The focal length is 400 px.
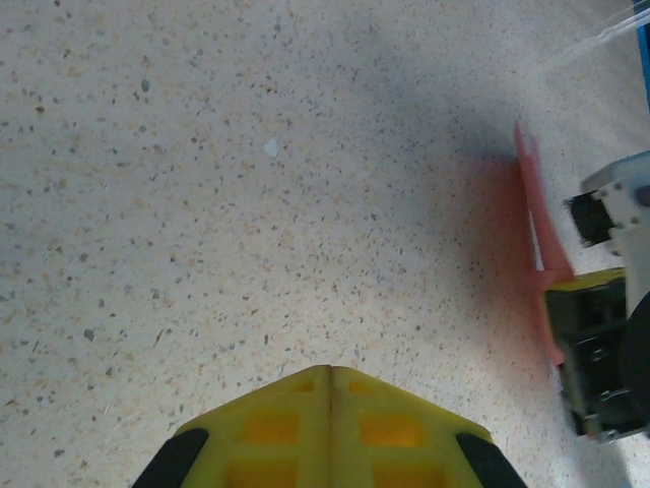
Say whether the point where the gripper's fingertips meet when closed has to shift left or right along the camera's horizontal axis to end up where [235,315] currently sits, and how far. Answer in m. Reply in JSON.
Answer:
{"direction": "left", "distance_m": 0.042}

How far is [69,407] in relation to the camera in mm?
139

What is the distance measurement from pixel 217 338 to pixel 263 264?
40mm

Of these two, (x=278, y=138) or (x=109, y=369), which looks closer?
(x=109, y=369)

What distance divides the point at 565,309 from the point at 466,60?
214 mm

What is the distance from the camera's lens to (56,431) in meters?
0.14

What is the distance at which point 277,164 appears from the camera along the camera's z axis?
203mm

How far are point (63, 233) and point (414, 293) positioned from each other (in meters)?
0.19

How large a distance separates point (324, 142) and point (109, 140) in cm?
10.9

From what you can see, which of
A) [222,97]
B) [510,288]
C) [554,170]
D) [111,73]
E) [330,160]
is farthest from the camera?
[554,170]

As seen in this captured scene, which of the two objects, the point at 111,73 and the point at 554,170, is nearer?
the point at 111,73

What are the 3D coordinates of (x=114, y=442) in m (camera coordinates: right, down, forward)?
(-0.078, 0.074, 0.145)

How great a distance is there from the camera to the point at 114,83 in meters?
0.16

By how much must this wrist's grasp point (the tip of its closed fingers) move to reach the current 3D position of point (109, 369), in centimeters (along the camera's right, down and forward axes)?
(-8.2, 1.3, 5.4)

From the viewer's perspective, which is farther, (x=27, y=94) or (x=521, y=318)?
(x=521, y=318)

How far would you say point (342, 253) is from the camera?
0.720 ft

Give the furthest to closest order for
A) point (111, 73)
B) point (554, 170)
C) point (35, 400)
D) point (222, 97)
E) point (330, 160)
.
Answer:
point (554, 170), point (330, 160), point (222, 97), point (111, 73), point (35, 400)

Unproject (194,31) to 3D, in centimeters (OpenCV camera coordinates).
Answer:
(-6.2, -10.1, 18.7)

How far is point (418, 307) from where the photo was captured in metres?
0.25

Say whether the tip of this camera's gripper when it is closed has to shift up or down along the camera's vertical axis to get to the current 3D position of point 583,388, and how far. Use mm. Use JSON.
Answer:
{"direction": "down", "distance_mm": 34}

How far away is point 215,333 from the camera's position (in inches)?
6.79

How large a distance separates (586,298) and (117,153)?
0.24 meters

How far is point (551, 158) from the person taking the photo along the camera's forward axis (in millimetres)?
388

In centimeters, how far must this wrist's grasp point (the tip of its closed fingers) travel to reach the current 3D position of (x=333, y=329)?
11.6

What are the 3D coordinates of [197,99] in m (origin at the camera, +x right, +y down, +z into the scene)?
(-0.059, -0.067, 0.183)

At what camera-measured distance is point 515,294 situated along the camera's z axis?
12.39 inches

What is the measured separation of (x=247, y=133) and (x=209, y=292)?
0.08 meters
